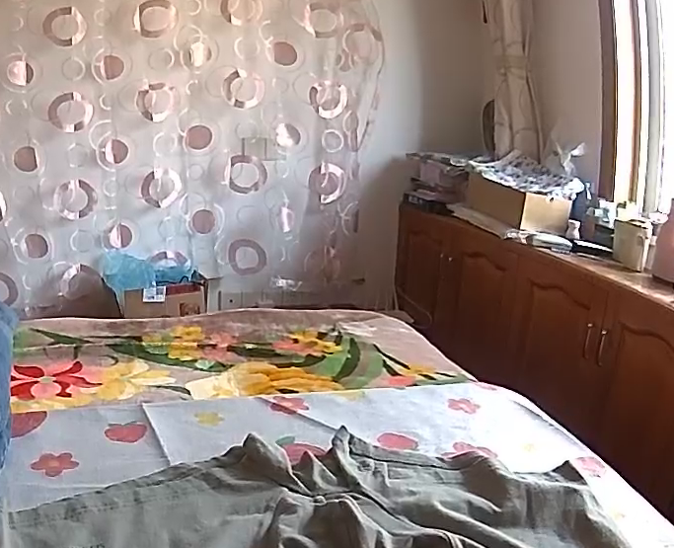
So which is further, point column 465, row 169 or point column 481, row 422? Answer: point column 465, row 169
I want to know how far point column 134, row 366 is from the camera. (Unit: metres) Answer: 1.23
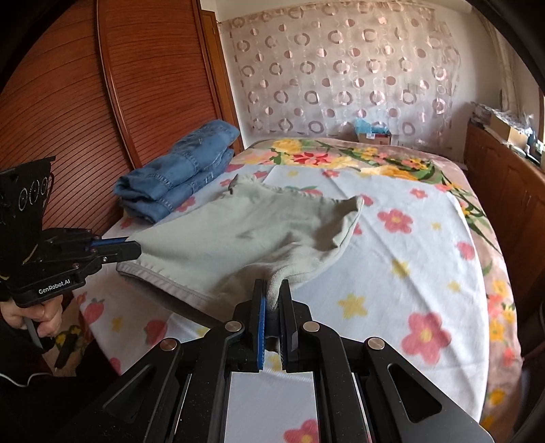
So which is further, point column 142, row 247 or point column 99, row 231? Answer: point column 99, row 231
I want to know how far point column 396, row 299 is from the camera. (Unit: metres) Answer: 0.20
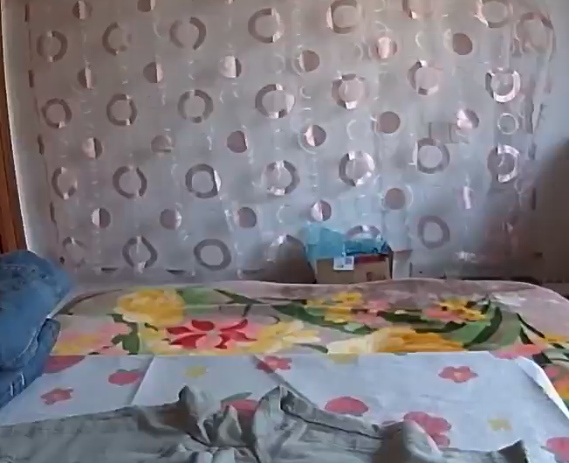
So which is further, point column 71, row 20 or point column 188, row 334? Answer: point column 71, row 20
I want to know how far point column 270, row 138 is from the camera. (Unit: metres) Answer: 2.17
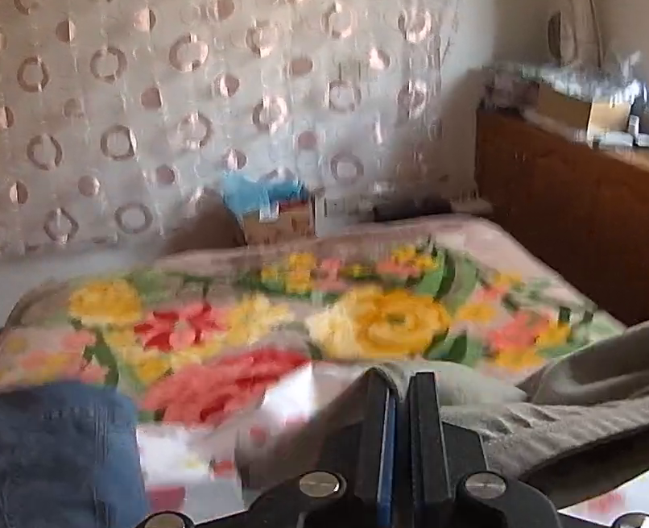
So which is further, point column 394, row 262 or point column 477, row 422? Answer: point column 394, row 262
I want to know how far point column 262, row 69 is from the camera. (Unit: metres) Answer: 1.87
